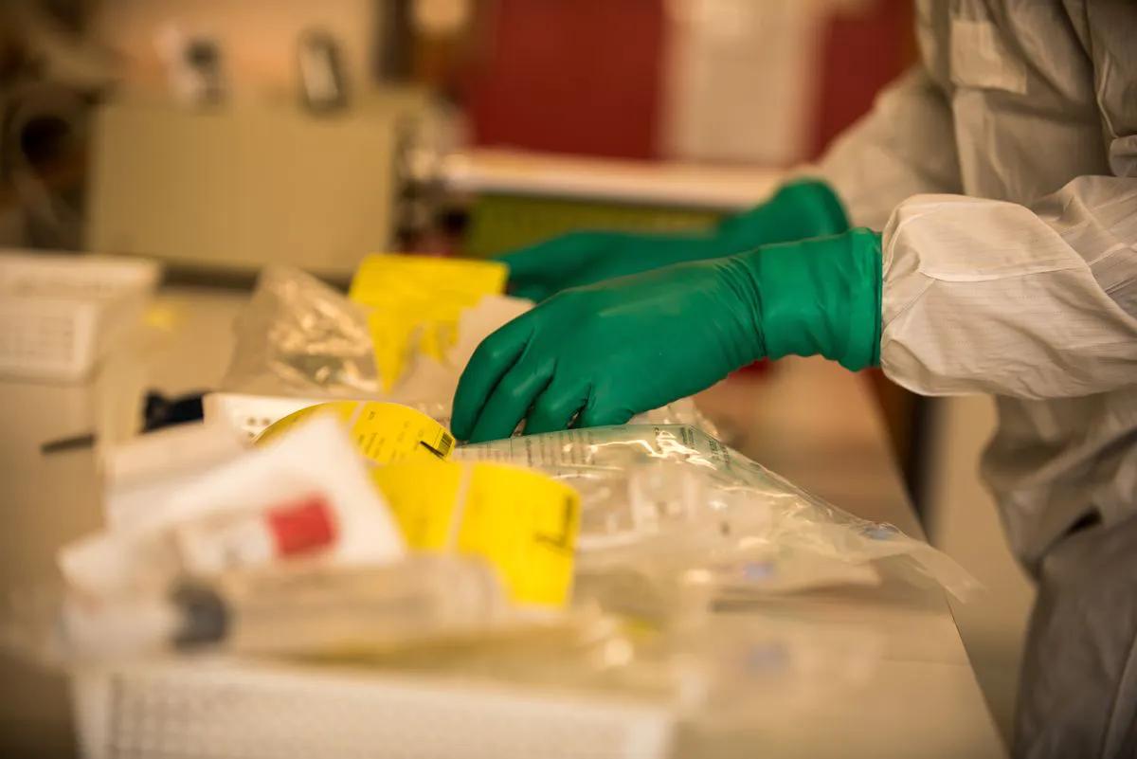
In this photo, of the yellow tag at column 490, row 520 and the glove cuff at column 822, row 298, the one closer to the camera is the yellow tag.
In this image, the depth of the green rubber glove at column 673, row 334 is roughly 86 cm.
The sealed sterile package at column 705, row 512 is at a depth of 74 cm.
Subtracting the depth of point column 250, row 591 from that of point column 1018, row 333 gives 22 cm.
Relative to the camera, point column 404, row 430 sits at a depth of 77 cm.
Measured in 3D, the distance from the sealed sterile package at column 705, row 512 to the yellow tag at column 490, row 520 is 11 cm.
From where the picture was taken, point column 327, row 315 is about 96 cm away.
